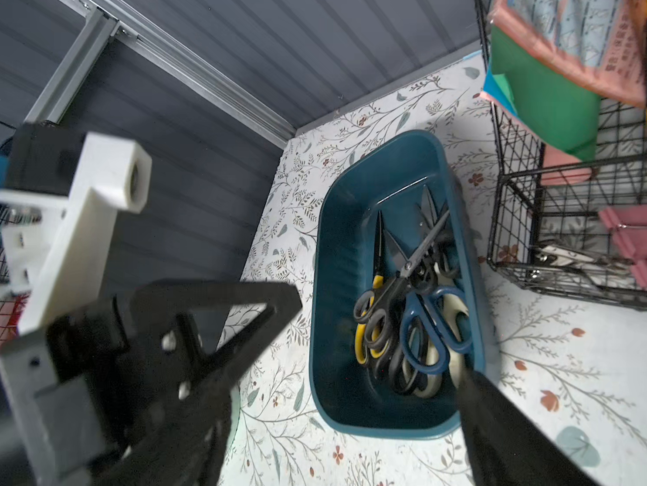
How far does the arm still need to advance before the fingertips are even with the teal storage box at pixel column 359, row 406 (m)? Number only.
0.109
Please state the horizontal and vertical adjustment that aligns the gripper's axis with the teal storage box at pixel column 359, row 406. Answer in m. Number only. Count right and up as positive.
0.009, -0.180
